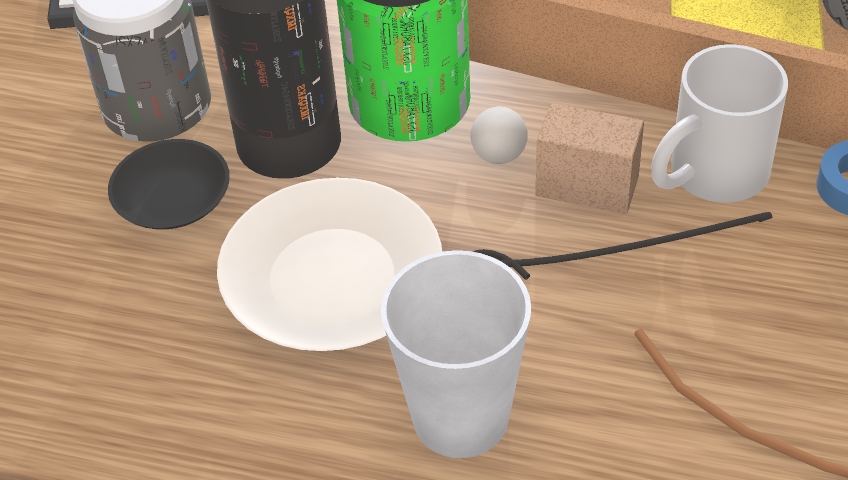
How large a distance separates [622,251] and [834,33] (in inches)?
10.75

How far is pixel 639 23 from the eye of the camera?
0.996 metres

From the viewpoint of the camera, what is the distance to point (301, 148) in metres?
0.997

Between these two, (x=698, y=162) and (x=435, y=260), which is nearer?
(x=435, y=260)

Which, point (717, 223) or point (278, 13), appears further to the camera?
point (717, 223)

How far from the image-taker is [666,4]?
111.5 cm

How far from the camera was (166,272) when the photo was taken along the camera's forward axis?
96.3 centimetres

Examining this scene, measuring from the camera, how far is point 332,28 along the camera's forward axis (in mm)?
1119

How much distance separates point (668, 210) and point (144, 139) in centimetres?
37.5

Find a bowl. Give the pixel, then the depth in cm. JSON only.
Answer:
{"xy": [168, 184], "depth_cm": 101.1}

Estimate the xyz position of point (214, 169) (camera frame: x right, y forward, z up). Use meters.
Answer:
(-0.147, 1.010, 0.049)

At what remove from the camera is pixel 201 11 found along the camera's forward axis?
1.129 meters

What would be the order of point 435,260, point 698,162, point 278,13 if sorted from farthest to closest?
1. point 698,162
2. point 278,13
3. point 435,260

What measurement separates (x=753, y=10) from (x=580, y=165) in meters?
0.213

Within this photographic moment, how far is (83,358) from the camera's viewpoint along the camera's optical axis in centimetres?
91.9

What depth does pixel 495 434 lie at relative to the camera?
2.789 ft

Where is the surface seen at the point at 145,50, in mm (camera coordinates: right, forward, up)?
(-188, 975, 128)

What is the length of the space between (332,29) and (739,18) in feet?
1.011
